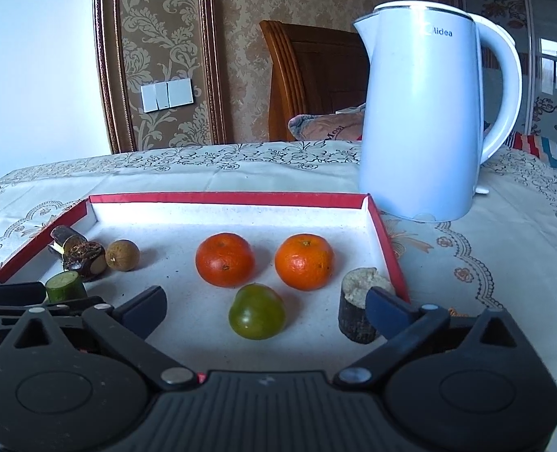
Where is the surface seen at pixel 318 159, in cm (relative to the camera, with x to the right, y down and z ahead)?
(6.5, -10.7, 47.9)

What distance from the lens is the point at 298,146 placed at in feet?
1.793

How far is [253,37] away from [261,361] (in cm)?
119.2

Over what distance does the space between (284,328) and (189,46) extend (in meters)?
0.979

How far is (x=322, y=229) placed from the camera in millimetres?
285

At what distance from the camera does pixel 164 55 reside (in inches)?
31.85

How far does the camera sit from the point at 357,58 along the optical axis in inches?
51.33

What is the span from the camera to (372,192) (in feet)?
1.084

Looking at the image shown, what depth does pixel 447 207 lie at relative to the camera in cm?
29.3

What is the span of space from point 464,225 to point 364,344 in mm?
199

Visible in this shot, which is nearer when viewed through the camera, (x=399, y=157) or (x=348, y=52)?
(x=399, y=157)

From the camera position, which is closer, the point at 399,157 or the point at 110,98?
the point at 399,157

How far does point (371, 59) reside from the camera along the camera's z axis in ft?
0.949

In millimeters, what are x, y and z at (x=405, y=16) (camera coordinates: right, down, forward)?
(128, -203, 226)

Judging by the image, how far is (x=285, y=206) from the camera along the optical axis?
0.286 metres

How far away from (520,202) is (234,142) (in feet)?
3.357

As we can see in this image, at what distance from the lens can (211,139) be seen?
1.039 meters

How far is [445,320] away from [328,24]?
153.9cm

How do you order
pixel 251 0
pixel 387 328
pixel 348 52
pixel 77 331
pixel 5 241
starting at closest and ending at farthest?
pixel 77 331 → pixel 387 328 → pixel 5 241 → pixel 251 0 → pixel 348 52

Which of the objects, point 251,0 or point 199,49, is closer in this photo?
point 199,49

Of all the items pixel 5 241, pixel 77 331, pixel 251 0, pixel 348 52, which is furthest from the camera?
pixel 348 52

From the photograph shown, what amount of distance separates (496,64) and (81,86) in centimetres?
363.4

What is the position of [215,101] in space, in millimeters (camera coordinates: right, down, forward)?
(-219, -439, 990)
